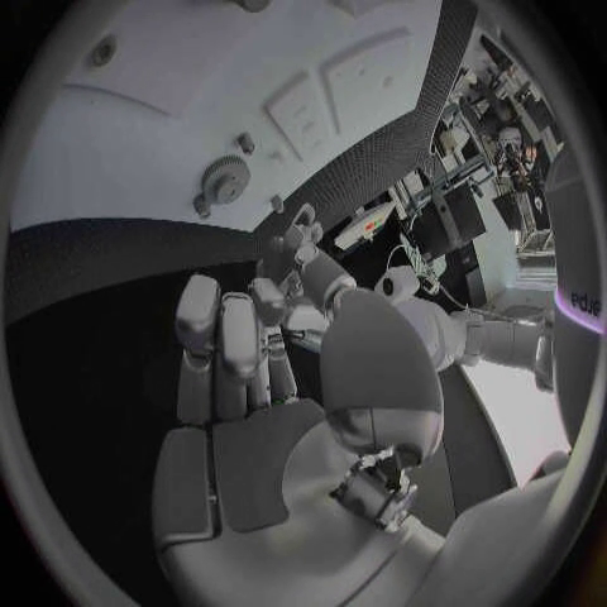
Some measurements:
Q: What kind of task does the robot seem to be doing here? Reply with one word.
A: Assembly
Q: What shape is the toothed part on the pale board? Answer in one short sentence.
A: It is round, with small teeth around its rim.
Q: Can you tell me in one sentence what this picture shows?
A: A wide-angle wrist camera view shows a grey robotic hand in front of a pale board with a gear and small pegs on it, with another robot hand and a cluttered workspace beyond.
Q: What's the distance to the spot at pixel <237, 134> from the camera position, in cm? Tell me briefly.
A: About 13.4 cm from the camera.
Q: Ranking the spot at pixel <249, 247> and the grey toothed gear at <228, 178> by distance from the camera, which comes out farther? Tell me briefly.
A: That's the spot at pixel <249, 247>.
